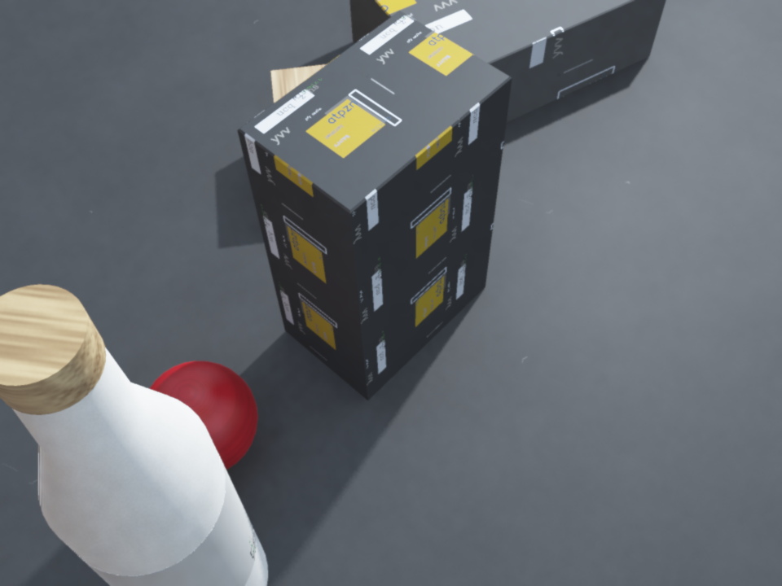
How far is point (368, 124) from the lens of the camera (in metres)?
0.358

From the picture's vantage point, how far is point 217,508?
316mm

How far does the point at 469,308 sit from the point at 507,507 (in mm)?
116

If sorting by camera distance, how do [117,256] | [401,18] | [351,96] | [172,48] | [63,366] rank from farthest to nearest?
[172,48] > [117,256] > [401,18] > [351,96] > [63,366]

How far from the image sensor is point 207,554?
324mm

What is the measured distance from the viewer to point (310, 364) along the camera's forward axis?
482mm

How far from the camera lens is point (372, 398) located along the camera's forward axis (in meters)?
0.470

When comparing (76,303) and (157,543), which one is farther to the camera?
(157,543)

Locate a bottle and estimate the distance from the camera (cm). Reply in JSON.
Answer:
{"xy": [120, 456], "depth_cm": 26.5}

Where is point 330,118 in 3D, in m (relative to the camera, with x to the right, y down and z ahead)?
(-0.025, -0.071, 0.360)

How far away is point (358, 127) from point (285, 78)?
7.31 inches

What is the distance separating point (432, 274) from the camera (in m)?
0.433

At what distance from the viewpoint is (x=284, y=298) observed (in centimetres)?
45.6

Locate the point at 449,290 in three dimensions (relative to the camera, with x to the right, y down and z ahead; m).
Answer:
(0.031, -0.002, 0.464)

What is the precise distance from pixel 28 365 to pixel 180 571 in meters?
0.127

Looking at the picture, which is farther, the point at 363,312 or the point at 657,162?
the point at 657,162

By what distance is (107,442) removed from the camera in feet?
0.840

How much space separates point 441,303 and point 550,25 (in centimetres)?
19.5
